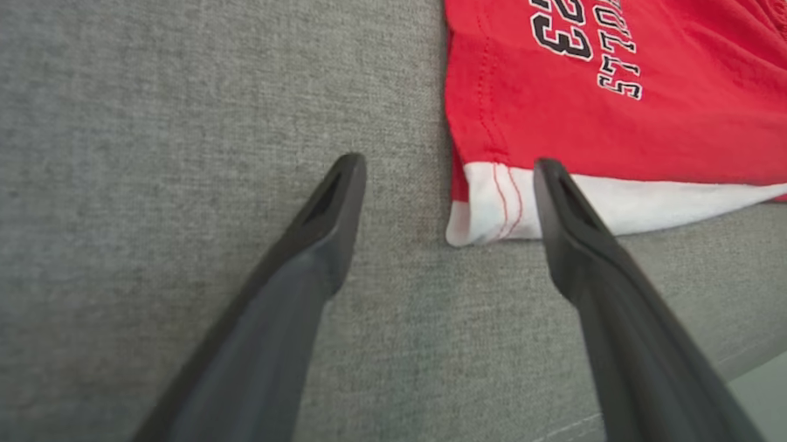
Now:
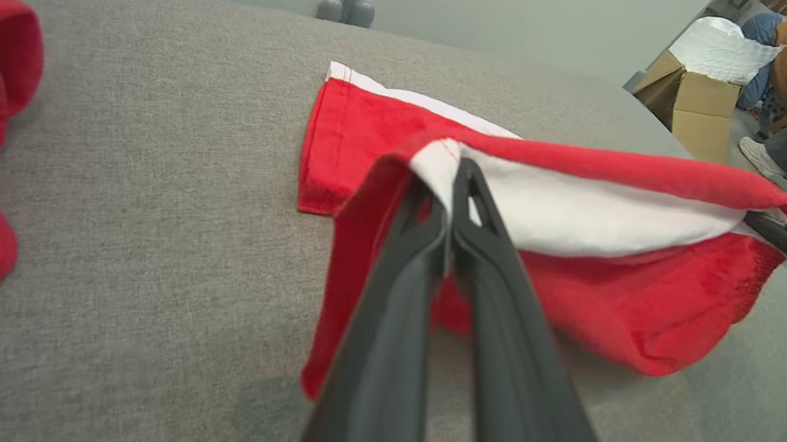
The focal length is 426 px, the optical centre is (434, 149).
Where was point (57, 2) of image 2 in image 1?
out of view
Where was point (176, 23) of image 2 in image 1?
out of view
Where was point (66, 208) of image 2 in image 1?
out of view
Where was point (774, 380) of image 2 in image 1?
out of view
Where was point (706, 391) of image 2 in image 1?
out of view
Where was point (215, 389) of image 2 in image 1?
out of view
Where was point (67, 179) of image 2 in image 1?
out of view
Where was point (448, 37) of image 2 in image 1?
out of view
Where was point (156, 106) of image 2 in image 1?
out of view
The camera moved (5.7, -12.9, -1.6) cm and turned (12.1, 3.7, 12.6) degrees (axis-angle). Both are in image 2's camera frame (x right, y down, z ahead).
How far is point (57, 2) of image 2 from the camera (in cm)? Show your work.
Match in image 1: out of view, so can't triangulate
Depth ≈ 24.9 cm
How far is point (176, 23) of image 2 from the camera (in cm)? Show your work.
Match in image 1: out of view, so can't triangulate
Depth ≈ 28.9 cm
